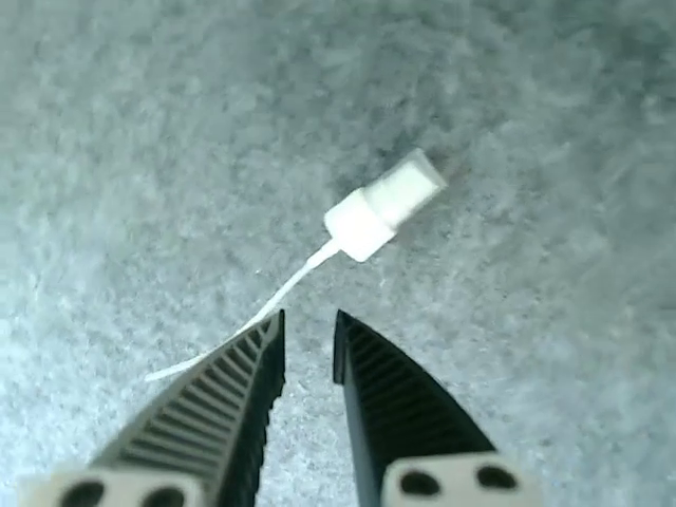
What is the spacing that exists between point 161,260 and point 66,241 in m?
0.042

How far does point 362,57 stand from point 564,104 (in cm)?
6.9

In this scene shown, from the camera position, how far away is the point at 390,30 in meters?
0.157

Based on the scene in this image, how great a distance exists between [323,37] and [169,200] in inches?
3.40

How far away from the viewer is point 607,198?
0.170 m

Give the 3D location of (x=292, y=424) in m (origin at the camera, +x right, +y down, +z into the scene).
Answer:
(-0.017, 0.080, 0.222)

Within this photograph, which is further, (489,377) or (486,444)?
(489,377)

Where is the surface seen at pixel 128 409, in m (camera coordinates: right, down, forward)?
(-0.097, 0.076, 0.233)

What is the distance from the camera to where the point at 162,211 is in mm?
194

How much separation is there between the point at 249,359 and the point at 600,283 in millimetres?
143

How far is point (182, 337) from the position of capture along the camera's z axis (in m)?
0.214

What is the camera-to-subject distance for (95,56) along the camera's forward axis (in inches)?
6.92

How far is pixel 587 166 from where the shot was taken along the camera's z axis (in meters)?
0.167

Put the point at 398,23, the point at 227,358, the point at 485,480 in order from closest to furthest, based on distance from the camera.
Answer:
the point at 485,480 < the point at 227,358 < the point at 398,23

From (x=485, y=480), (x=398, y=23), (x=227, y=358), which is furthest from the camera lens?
(x=398, y=23)

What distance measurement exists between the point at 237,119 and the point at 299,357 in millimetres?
102

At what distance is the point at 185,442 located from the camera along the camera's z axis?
8.3cm

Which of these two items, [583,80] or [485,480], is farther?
[583,80]

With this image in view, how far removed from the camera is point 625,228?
174mm

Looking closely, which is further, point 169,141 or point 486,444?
point 169,141

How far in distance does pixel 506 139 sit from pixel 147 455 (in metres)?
0.144

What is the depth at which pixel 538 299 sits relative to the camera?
0.187m

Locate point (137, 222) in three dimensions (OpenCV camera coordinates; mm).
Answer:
(-79, -12, 197)
